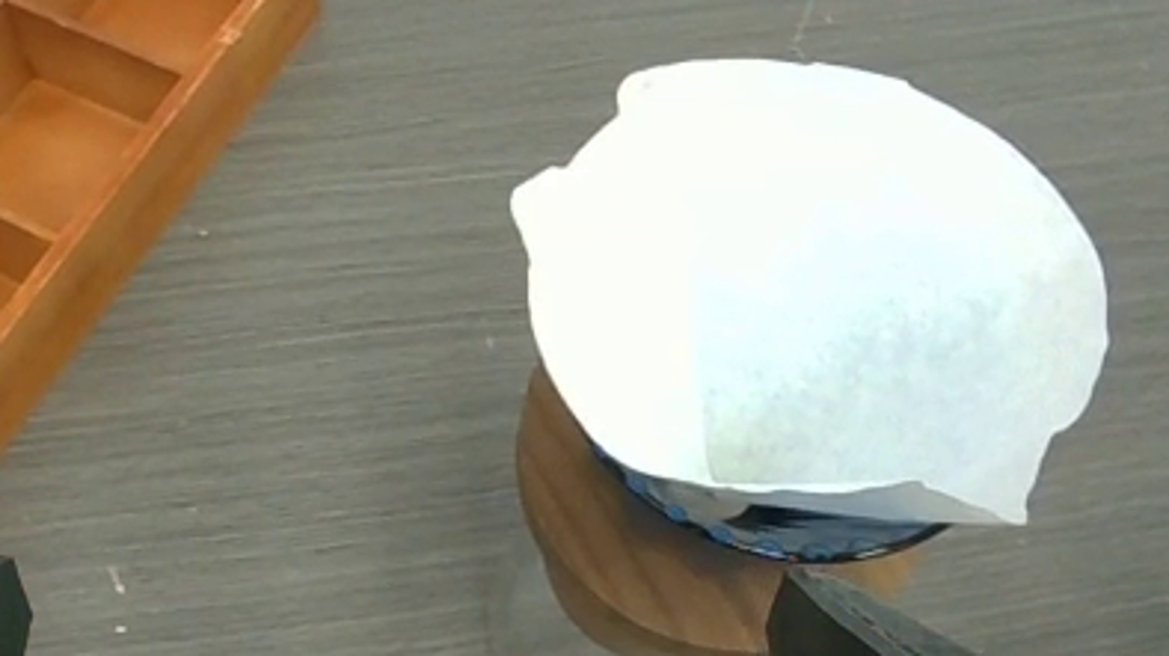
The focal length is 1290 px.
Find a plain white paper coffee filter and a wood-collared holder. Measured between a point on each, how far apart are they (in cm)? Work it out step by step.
Plain white paper coffee filter: pixel (814, 265), depth ≈ 27.9 cm
Wood-collared holder: pixel (624, 583), depth ≈ 29.1 cm
Offset in the image plane ≈ 8.1 cm
Depth offset = 29.1 − 27.9 = 1.2 cm
Total distance = √(offset in the image plane² + depth offset²) = √(8.1² + 1.2²) = 8.2 cm
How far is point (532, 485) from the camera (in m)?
0.308
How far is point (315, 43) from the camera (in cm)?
54.7
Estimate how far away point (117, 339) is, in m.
0.483
